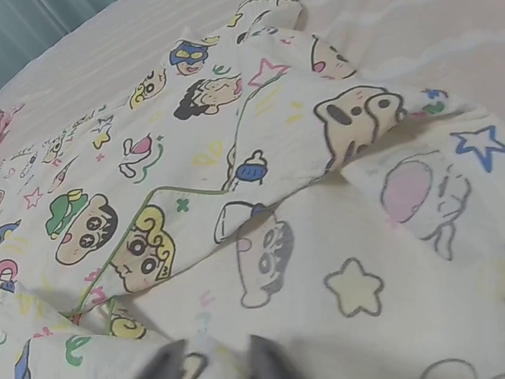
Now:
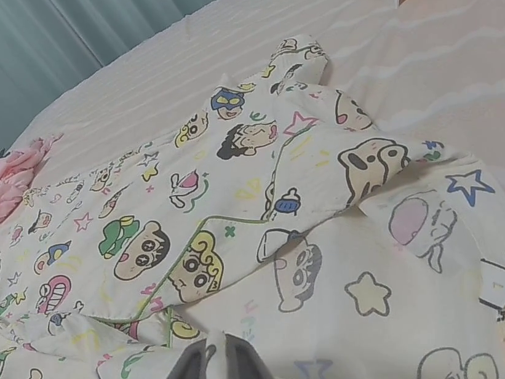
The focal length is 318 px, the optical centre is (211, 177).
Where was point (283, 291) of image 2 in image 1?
[247, 280]
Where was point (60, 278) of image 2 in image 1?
[7, 262]
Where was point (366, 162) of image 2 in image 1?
[350, 116]
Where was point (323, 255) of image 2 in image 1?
[296, 235]
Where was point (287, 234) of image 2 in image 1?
[250, 208]
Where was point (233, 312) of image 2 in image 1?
[186, 306]
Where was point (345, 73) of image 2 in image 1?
[322, 20]
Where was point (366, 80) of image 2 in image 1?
[347, 26]
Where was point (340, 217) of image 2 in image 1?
[317, 186]
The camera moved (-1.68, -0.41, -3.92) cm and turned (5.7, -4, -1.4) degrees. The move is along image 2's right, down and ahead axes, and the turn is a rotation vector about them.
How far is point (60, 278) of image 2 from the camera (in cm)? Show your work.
Match in image 1: (7, 262)
Lens distortion: too large to triangulate
Estimated depth: about 29.8 cm
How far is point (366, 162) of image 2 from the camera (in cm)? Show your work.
Match in image 1: (350, 116)
Lens distortion: too large to triangulate
Estimated depth: about 16.6 cm
